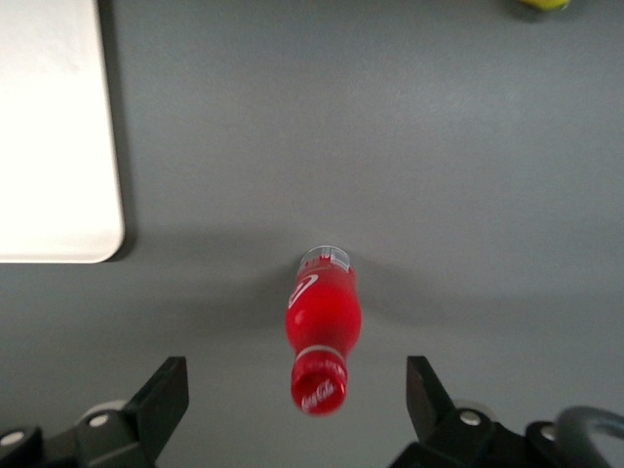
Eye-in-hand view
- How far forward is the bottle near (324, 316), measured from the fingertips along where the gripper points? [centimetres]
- About 7.0 cm.
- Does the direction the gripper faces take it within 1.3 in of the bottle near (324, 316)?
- yes
